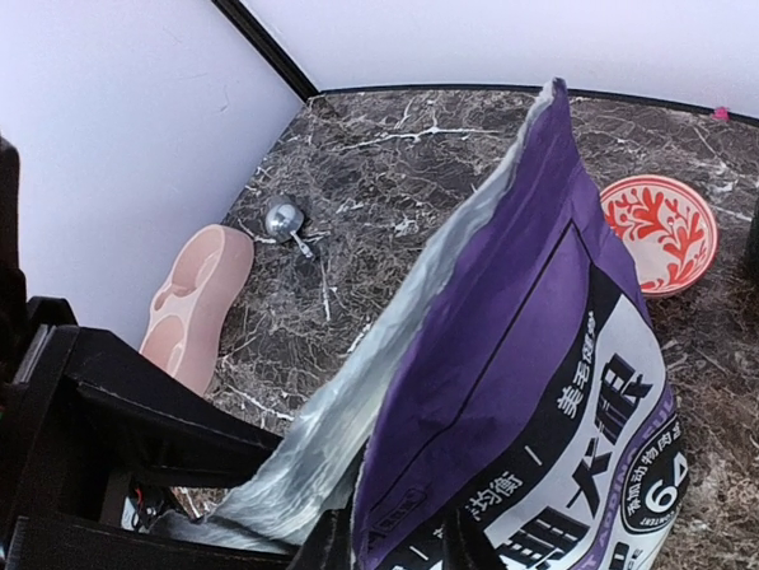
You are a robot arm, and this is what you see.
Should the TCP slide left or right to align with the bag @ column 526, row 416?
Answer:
I'd say right.
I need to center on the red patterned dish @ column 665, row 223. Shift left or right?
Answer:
I'm going with right.
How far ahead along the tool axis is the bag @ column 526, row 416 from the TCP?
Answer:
1.1 inches.
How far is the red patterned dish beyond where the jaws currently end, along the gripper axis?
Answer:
10.7 inches from the fingertips.
